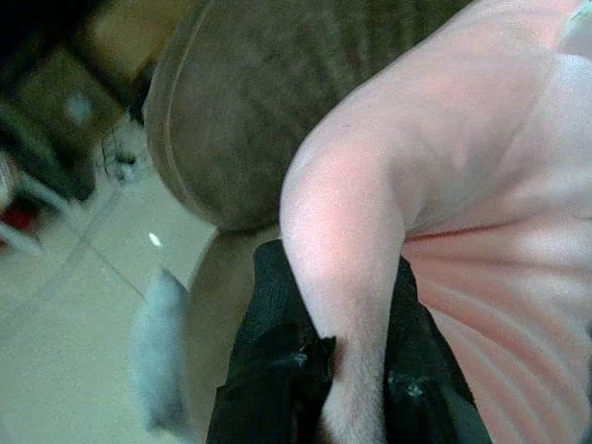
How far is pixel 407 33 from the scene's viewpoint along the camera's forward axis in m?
0.41

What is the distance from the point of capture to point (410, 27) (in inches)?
15.87

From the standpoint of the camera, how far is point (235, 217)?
581 mm

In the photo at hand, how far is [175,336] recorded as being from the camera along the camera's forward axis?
61.7 cm

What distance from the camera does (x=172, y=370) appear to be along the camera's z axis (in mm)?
586

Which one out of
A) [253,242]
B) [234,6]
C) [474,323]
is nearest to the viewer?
[474,323]

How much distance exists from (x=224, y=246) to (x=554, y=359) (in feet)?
1.85

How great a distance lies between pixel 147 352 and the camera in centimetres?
60.5

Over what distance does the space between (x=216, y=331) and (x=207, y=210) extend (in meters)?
0.17

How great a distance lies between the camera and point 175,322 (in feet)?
2.07

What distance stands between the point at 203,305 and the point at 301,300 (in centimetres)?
57.3

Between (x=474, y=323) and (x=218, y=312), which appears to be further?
(x=218, y=312)

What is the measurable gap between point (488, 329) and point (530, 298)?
0.02 m

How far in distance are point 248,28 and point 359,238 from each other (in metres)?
0.47

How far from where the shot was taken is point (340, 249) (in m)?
0.06

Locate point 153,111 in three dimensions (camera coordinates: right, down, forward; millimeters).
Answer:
(-192, -148, 525)

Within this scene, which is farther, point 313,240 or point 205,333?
point 205,333

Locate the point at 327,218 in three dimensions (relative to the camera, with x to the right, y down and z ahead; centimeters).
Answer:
(0.5, -0.1, 6.5)

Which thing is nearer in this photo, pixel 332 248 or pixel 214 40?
pixel 332 248

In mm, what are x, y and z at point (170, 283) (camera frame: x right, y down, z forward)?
(-221, 110, 692)

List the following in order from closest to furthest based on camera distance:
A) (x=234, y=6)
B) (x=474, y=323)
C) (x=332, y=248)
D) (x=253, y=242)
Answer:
(x=332, y=248), (x=474, y=323), (x=234, y=6), (x=253, y=242)

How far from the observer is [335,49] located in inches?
17.93

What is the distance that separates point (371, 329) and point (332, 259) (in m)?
0.01
